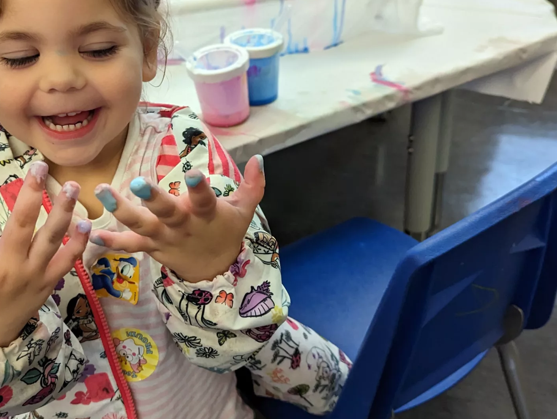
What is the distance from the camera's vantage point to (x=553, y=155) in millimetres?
2318

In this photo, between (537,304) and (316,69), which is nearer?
(537,304)

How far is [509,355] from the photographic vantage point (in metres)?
1.09

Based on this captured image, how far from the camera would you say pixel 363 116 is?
1198 mm

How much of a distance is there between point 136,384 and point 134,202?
26 centimetres

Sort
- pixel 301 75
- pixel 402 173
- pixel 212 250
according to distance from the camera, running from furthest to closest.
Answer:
pixel 402 173 → pixel 301 75 → pixel 212 250

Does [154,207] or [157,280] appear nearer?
[154,207]

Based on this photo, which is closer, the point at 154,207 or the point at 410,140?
the point at 154,207

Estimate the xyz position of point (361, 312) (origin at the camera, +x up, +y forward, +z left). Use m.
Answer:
(-0.16, 1.09, -0.13)

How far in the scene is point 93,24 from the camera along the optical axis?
0.64 meters

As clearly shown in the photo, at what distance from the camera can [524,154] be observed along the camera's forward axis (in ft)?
7.67

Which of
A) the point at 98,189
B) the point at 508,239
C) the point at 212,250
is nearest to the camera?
the point at 98,189

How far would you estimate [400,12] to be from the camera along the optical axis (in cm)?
138

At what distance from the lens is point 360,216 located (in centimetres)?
195

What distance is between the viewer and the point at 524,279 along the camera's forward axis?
0.92m

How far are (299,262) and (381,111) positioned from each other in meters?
0.30

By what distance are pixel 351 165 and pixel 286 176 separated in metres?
0.23

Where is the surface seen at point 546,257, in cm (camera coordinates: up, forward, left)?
(-6, 95, -35)

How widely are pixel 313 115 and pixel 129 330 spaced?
529mm

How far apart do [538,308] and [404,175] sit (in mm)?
1286

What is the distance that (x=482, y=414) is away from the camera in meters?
1.52

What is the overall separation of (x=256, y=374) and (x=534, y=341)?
98 centimetres

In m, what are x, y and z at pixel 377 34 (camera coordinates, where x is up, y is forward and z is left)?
(0.36, 1.41, -0.20)
